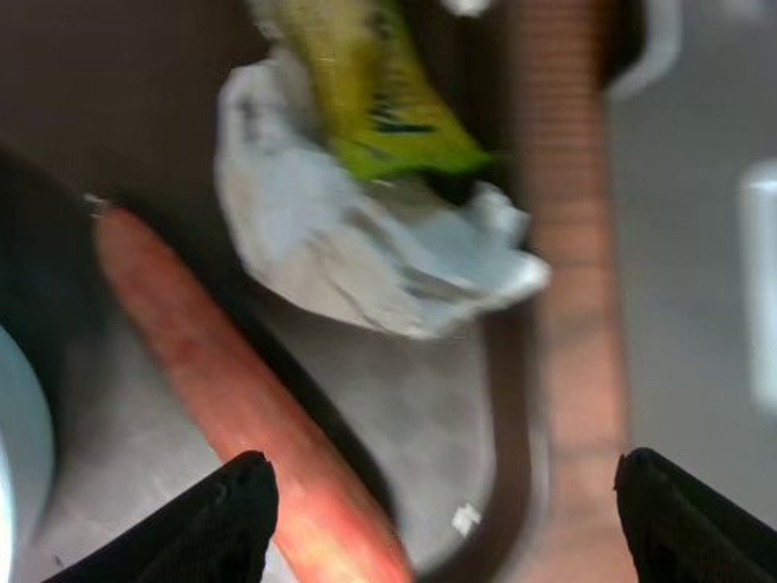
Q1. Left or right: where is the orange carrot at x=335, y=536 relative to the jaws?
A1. left

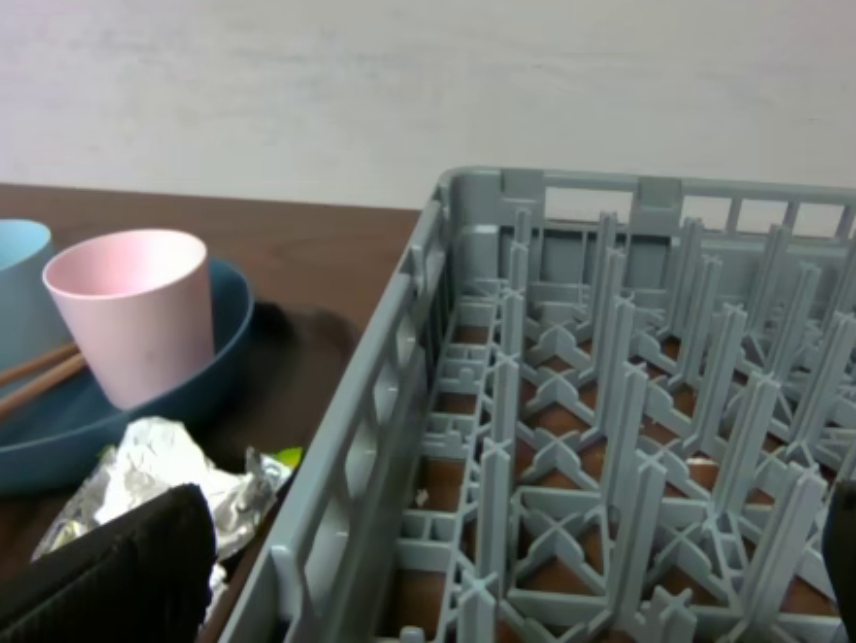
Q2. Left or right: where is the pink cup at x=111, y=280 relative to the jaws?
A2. left

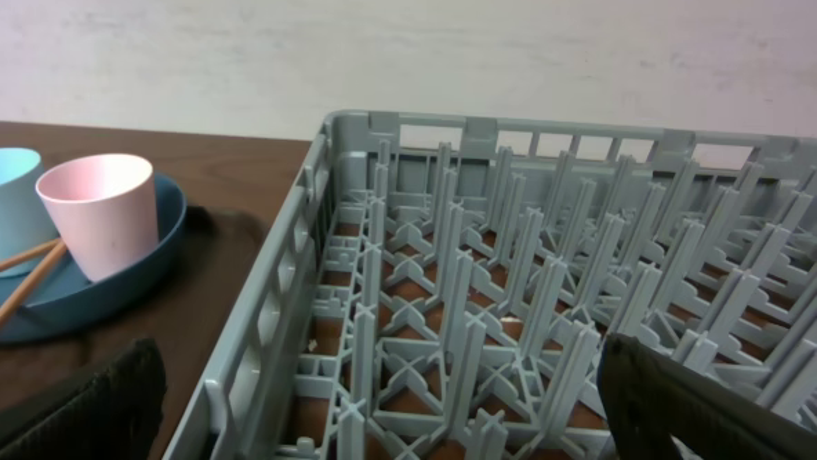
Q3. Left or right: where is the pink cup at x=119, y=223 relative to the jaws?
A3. left

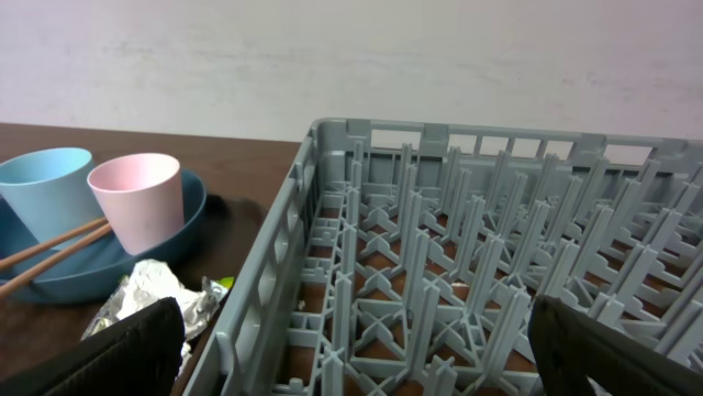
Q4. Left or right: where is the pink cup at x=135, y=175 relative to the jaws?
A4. left

